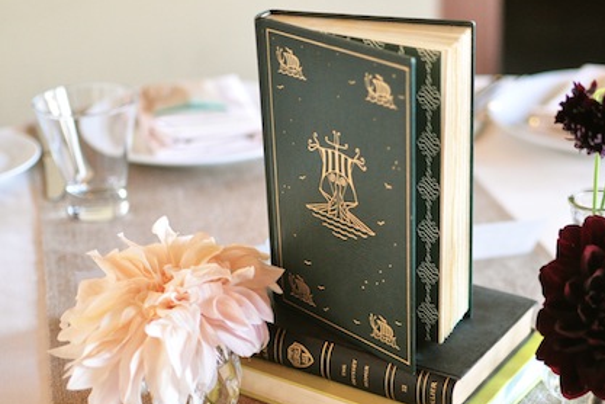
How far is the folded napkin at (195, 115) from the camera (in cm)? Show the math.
Endpoints: (133, 130), (261, 117)
Actual span ≈ 18.1 cm
Span in the image = √((261 − 133)² + (130 − 117)²) = 129 px
Focal length ≈ 930 px
Distance = focal length × actual span ÷ span in the image = 930 × 18.1 ÷ 129 = 130.5 cm
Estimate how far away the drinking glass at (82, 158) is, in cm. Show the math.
Endpoints: (84, 84), (84, 220)
Actual span ≈ 16.8 cm
Span in the image = 220 − 84 = 136 px
Distance = focal length × actual span ÷ span in the image = 930 × 16.8 ÷ 136 = 114.9 cm
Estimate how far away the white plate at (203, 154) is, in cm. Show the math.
Endpoints: (129, 161), (263, 153)
Actual span ≈ 18.0 cm
Span in the image = √((263 − 129)² + (161 − 153)²) = 134 px
Distance = focal length × actual span ÷ span in the image = 930 × 18.0 ÷ 134 = 124.9 cm
